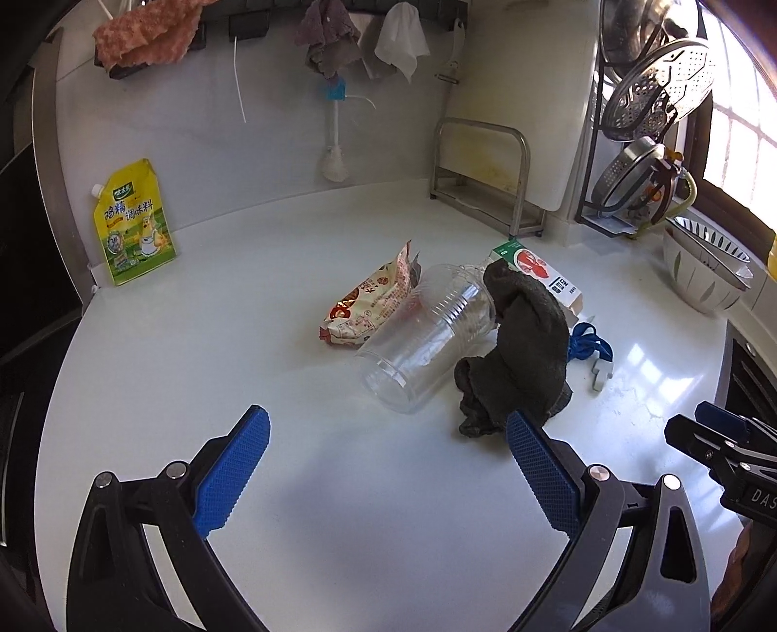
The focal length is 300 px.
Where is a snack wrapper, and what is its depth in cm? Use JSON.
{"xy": [374, 305], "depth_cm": 23.6}
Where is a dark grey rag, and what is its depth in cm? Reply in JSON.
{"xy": [515, 350], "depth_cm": 18.6}
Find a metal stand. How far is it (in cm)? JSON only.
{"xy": [524, 172], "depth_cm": 34.2}
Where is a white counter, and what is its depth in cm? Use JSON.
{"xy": [292, 486], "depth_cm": 15.4}
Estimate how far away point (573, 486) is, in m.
0.061
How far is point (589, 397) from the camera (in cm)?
20.1
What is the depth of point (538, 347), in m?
0.176
